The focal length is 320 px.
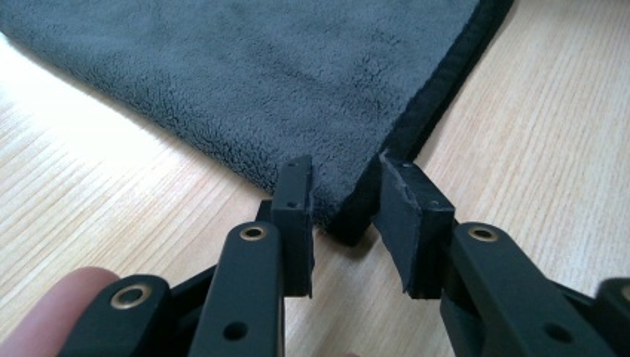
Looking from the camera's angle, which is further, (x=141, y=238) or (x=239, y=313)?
(x=141, y=238)

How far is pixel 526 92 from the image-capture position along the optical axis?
0.495ft

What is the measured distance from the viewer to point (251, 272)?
60 mm

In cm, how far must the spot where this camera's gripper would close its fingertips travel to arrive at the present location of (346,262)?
2.3

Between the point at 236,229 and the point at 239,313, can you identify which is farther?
the point at 236,229

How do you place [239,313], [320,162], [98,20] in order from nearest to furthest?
[239,313], [320,162], [98,20]

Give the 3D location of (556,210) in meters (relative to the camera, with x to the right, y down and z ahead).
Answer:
(0.091, 0.012, 0.119)

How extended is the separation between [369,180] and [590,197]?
8.6 centimetres

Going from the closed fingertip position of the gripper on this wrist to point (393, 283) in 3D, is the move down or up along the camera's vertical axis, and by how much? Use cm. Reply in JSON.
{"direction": "down", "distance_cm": 2.9}

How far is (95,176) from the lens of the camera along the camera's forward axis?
14.8cm

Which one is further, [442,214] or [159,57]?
[159,57]

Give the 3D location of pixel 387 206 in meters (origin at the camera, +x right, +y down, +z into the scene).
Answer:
(0.022, 0.008, 0.095)

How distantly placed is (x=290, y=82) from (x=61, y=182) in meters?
0.117

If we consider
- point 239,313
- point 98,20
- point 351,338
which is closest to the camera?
point 239,313

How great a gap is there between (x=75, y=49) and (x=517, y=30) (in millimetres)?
254

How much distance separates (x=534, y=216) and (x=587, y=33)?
121mm

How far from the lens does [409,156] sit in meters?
0.132

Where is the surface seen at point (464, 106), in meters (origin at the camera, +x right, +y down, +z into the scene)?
(0.070, -0.033, 0.150)

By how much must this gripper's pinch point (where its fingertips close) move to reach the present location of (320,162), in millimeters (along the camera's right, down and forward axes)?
(-8, -12, 10)

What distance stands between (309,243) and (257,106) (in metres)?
0.094

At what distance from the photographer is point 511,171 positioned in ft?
0.424

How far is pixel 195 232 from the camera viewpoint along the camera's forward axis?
0.128 m

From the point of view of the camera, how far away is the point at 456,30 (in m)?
0.171

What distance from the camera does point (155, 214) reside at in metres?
0.134

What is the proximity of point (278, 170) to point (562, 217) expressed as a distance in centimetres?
10.7

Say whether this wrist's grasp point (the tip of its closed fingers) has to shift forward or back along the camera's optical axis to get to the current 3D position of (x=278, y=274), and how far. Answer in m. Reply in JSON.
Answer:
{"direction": "back", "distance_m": 0.052}

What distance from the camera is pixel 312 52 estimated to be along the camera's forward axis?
0.172 meters
